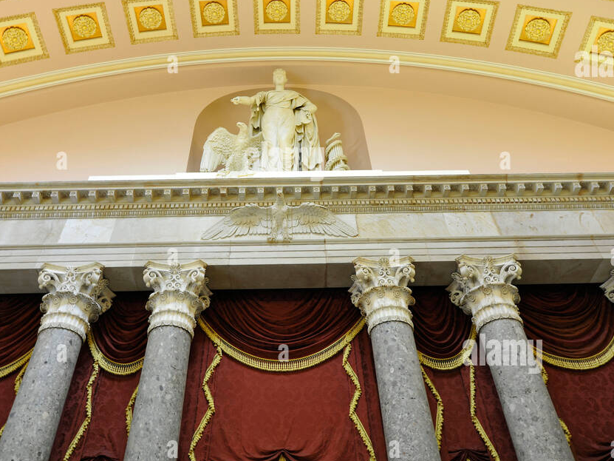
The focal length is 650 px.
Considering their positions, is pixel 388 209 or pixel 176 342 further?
pixel 388 209

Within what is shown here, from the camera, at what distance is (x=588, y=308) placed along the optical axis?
8.45 m

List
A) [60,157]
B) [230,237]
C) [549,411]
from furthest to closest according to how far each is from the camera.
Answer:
[60,157] → [230,237] → [549,411]

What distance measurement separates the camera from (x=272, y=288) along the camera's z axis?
8448 millimetres

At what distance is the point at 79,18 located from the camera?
34.4ft

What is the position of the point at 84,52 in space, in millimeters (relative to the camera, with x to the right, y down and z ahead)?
(-3846, -3077, 10901)

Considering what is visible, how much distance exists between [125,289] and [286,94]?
4370 mm

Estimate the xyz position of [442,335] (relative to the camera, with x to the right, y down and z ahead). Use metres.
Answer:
(1.68, 1.29, 8.15)

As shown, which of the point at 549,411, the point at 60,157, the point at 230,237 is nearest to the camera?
the point at 549,411

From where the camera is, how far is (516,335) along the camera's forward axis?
24.5ft

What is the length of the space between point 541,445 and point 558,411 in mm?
1070

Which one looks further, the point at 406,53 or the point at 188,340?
the point at 406,53

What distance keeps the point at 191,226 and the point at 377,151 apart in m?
3.53

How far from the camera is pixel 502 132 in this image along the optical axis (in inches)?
427

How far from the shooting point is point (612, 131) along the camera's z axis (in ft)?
35.8

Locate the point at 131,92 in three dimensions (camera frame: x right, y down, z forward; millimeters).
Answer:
(-3146, -2468, 11390)

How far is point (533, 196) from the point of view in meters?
8.75

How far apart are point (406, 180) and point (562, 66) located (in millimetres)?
4294

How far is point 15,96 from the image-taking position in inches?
420

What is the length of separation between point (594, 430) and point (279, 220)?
436cm

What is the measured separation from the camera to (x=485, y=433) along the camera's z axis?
734 centimetres

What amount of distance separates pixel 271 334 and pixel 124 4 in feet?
20.3
